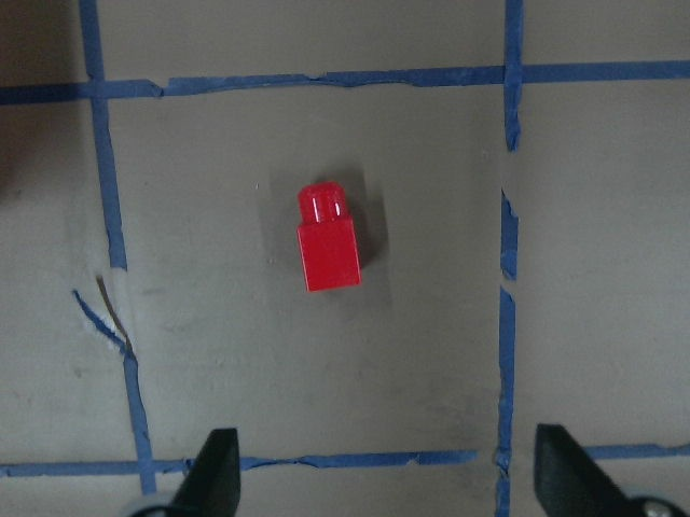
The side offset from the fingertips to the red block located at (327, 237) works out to 2 cm left.
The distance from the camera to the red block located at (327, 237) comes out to 27 cm.
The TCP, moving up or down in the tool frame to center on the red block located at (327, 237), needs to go 6 cm up.
